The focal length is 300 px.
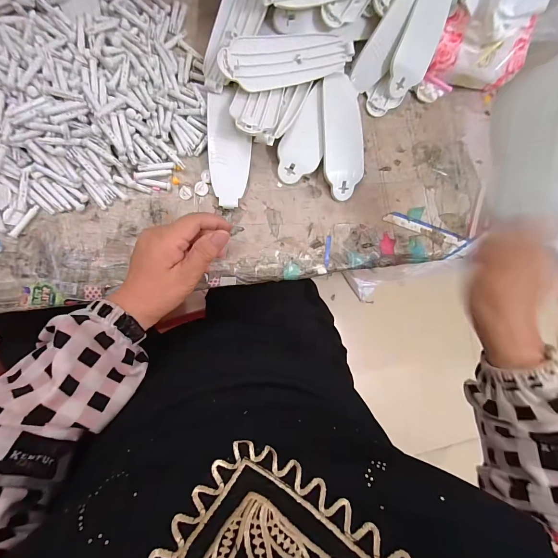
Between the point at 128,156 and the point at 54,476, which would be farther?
the point at 128,156

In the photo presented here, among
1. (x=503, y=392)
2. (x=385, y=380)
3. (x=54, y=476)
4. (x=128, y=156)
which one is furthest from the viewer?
(x=385, y=380)

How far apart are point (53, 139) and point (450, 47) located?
1.589ft

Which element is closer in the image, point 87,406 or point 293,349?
point 87,406

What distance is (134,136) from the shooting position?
0.316 meters

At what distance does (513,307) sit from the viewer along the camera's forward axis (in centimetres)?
27.9

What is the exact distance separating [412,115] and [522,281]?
10.91 inches

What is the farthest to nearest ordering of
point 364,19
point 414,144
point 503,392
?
point 414,144, point 364,19, point 503,392

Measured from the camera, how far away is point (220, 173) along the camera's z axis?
337mm

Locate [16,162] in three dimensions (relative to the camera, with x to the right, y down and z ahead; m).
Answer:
(-0.268, -0.119, 0.302)

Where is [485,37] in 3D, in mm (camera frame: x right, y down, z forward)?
(257, -301, 374)

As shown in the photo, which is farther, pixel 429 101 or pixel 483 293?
pixel 429 101

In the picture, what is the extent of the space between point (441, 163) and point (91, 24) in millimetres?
449

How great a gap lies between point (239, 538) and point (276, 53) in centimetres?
42.7

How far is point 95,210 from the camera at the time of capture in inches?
12.43

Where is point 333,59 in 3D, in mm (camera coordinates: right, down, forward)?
(65, -263, 358)

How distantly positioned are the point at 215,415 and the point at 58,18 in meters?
0.424

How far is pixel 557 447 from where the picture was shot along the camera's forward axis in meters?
0.256

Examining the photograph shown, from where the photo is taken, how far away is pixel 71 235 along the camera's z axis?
1.013ft

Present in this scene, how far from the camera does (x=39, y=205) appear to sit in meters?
0.304

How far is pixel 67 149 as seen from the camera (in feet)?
0.981

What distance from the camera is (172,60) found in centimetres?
34.6

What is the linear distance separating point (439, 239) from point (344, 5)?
0.302 m
